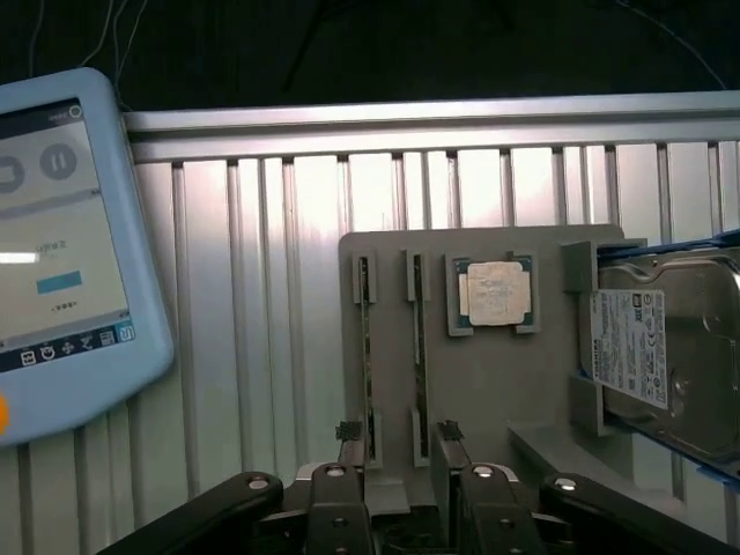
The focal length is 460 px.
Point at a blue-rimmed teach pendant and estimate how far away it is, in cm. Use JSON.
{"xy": [59, 253], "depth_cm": 29.3}
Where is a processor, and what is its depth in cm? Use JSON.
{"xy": [495, 290], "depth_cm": 31.2}
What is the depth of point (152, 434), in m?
0.32
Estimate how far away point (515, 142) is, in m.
0.34
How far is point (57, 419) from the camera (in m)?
0.28
